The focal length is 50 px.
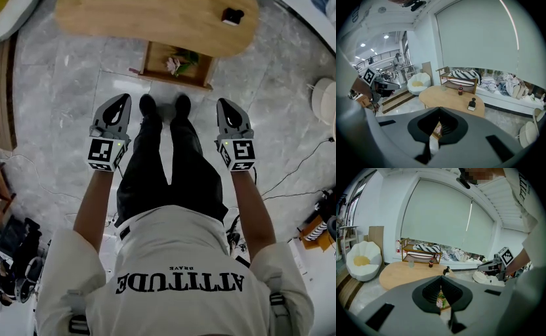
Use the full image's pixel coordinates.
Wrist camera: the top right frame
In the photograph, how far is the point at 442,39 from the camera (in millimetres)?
1123

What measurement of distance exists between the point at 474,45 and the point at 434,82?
158.8 centimetres

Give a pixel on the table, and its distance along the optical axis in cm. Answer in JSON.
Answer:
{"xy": [451, 97], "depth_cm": 69.4}

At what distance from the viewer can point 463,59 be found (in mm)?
988

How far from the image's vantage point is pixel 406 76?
1.934m

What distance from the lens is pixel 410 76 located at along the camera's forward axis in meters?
2.363

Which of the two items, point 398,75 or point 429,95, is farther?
point 398,75

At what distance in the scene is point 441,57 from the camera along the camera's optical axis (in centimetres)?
134.7

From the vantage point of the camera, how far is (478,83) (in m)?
0.618

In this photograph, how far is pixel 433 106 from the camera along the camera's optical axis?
0.576 metres

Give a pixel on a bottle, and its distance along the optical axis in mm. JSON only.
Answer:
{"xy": [460, 90], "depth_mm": 644}

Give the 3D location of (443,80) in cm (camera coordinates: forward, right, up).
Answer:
(148.9, 8.8, 7.1)

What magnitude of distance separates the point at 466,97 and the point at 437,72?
111.0cm

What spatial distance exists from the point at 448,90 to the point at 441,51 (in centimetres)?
114.2

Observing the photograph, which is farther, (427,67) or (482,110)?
(427,67)

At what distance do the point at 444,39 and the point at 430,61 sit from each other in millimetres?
800

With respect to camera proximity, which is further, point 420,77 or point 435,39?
point 420,77

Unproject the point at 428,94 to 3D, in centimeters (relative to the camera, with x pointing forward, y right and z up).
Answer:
(82.3, -19.0, -20.0)

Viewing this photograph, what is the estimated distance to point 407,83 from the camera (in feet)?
5.423
